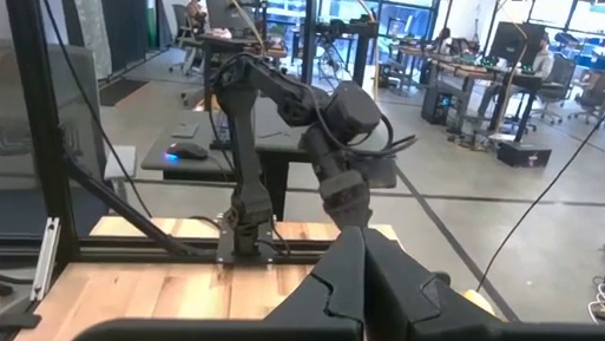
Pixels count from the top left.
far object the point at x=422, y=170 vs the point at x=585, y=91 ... the point at x=585, y=91
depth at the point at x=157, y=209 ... 2.73 m
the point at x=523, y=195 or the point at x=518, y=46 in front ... the point at x=523, y=195
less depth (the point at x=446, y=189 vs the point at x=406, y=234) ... the point at x=406, y=234
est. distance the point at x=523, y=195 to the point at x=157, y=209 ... 3.21 m
